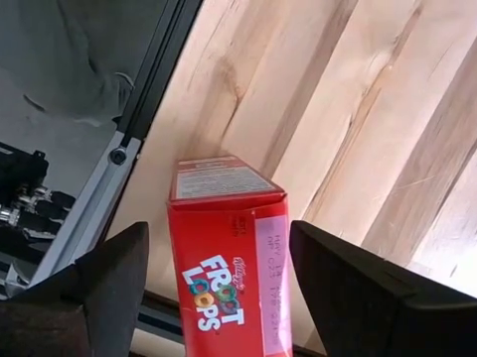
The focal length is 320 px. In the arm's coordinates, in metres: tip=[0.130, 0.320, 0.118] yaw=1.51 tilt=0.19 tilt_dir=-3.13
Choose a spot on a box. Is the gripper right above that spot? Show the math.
Box: at (228, 203)
Spot straight below the gripper: (222, 230)
Offset right in the image ≈ 0.001 m
Offset up in the image ≈ 0.009 m
Image right, in the arm's axes = (cos(yaw), sin(yaw)) = (cos(1.51), sin(1.51)) = (0.061, 0.998)
Image up, in the arm's axes = (-sin(yaw), cos(yaw)) = (-0.998, 0.061)
Move = offset right × image right + offset up × image up = 0.001 × (0.061, 0.998) + 0.009 × (-0.998, 0.061) = (-0.009, 0.002) m
Target = tip + move = (0.130, 0.320) + (-0.009, 0.002) = (0.121, 0.322) m
Length of the move = √((-0.009)² + 0.002²) = 0.009 m
Lined up (within 0.02 m)? 0.009 < 0.02, so yes
